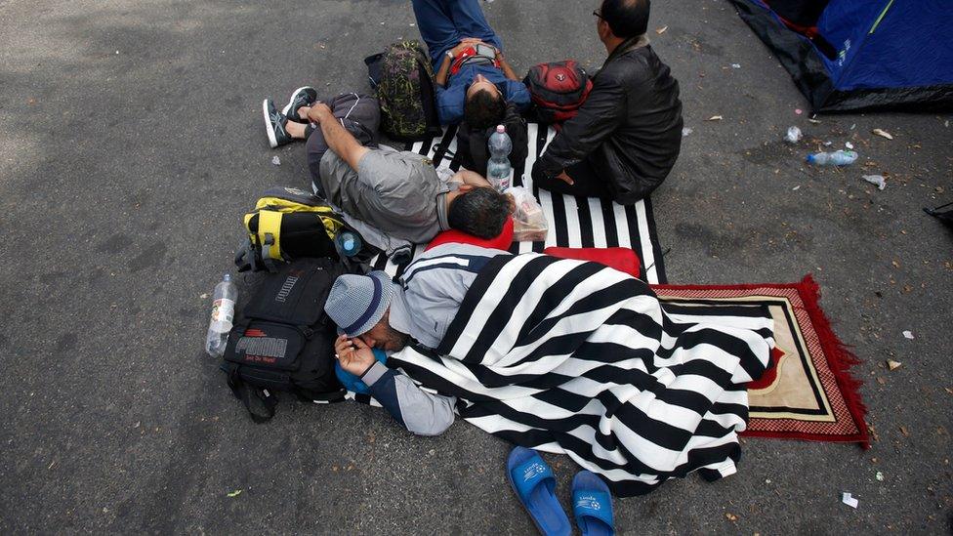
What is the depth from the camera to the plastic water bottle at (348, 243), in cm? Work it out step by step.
Edges: (334, 243), (363, 243)
Real size across the view: about 19.4 cm
Size in the image = 363 - 334 = 29 px
Focal length: about 460 px
Distance = focal length * real size / size in the image = 460 * 19.4 / 29 = 307.7 cm
